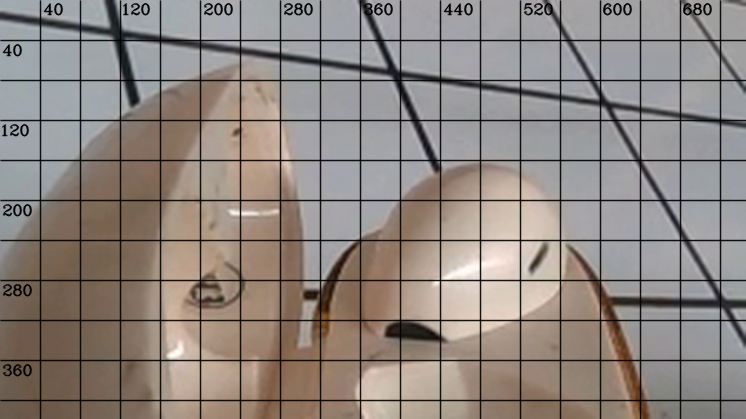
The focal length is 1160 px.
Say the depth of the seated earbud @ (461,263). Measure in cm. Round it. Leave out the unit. 8
